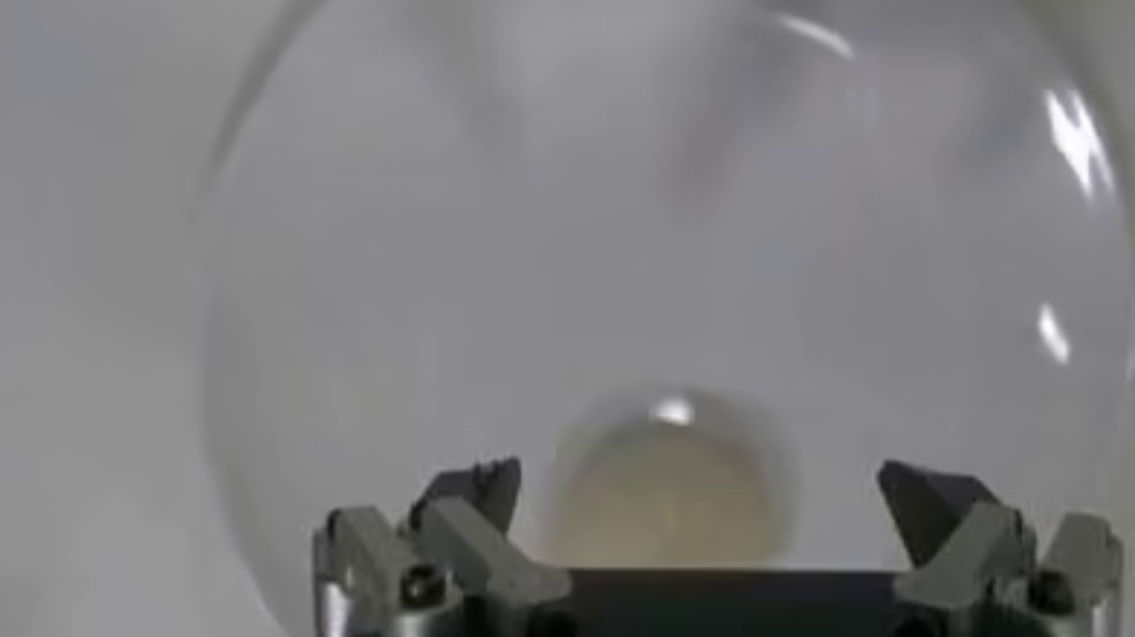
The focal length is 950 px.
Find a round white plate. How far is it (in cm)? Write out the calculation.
Pixel: (670, 143)
Edges: (214, 281), (1106, 161)
Span in pixels = √((1106 − 214)² + (281 − 161)²) = 900 px
True span ≈ 31.4 cm
Distance from the camera = focal length × true span ÷ span in pixels = 950 × 31.4 ÷ 900 = 33.1 cm
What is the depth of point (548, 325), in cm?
32.9
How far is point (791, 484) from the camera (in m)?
0.346
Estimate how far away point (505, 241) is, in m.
0.323
